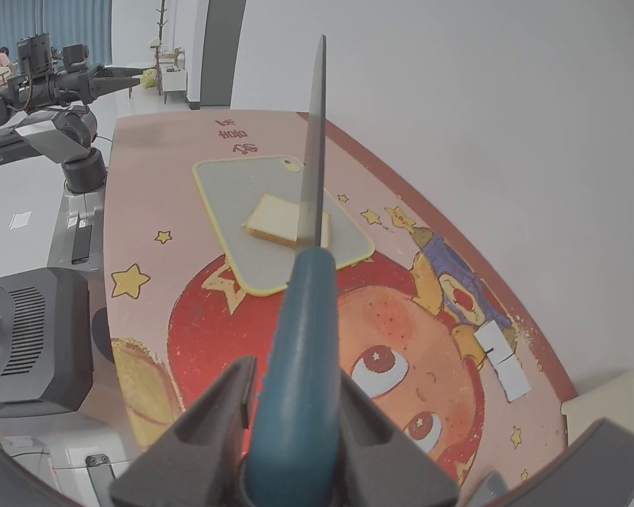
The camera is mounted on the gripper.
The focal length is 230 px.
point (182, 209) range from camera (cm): 27
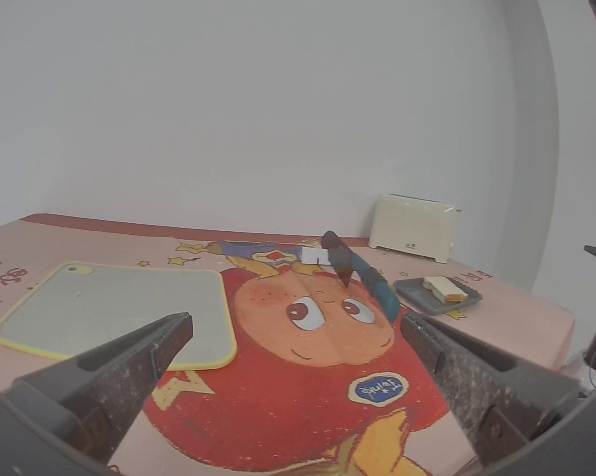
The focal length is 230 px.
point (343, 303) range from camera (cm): 34
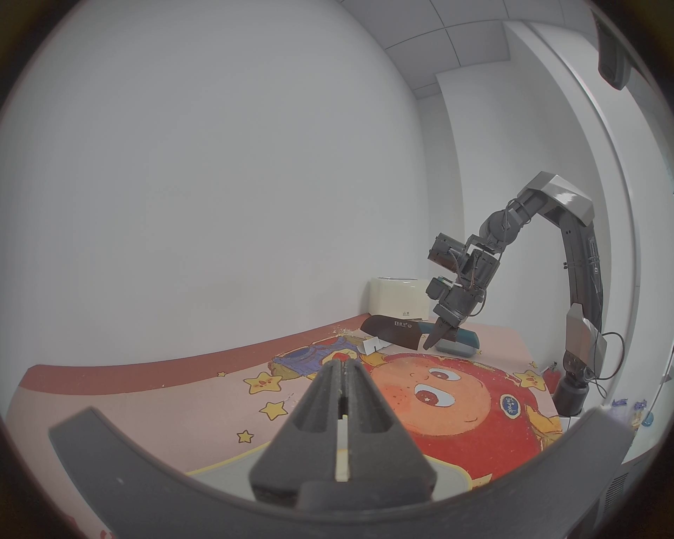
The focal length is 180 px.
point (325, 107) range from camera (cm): 54
